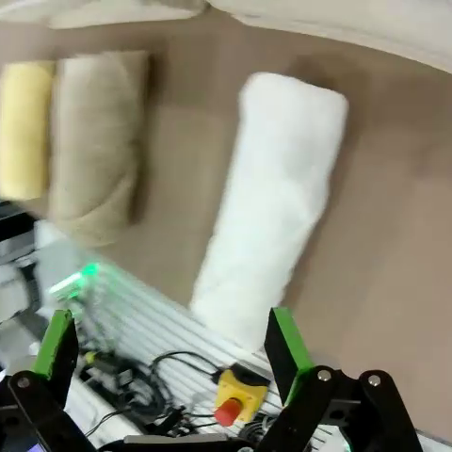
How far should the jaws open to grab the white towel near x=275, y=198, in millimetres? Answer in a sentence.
The width across the white towel near x=275, y=198 works out to 74 millimetres.

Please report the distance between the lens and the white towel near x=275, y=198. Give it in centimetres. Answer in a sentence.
The camera sees the white towel near x=275, y=198 at a depth of 22.8 centimetres.

